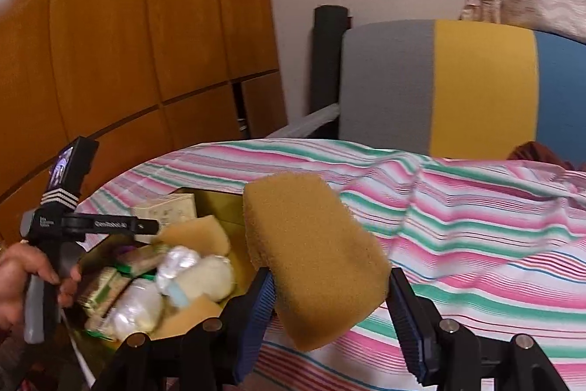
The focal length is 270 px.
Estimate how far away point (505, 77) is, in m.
0.67
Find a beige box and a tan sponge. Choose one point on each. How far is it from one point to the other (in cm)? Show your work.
Beige box: pixel (172, 209), depth ≈ 32.4 cm
Tan sponge: pixel (329, 268), depth ≈ 10.6 cm
Offset across the image ≈ 21.7 cm
Depth offset = 32.4 − 10.6 = 21.8 cm
Straight-line distance = √(offset across the image² + depth offset²) = √(21.7² + 21.8²) = 30.8 cm
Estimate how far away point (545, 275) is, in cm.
21.4
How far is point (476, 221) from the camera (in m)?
0.32
